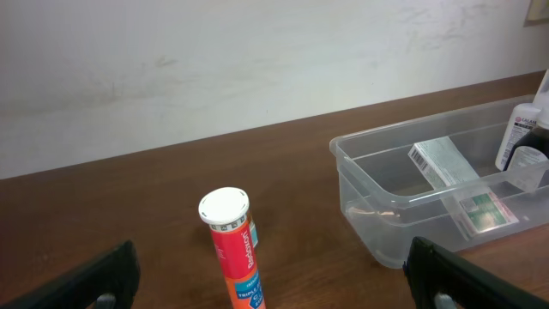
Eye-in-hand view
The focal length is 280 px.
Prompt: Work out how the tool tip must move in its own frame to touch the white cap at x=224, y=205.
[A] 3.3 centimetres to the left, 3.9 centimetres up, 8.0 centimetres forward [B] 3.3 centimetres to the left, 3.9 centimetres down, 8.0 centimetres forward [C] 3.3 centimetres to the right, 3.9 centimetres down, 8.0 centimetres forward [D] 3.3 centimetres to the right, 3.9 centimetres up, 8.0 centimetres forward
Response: [B]

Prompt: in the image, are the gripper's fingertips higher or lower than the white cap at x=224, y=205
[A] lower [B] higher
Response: [A]

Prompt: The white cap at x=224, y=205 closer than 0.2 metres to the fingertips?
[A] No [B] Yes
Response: [B]

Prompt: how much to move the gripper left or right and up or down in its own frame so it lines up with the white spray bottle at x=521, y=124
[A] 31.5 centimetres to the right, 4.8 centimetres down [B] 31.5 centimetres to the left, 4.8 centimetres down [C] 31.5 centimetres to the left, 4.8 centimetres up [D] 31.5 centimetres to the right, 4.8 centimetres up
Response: [A]

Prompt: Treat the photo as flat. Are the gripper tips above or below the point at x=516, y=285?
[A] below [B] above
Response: [B]

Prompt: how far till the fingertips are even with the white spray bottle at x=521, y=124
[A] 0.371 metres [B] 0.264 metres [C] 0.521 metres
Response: [B]

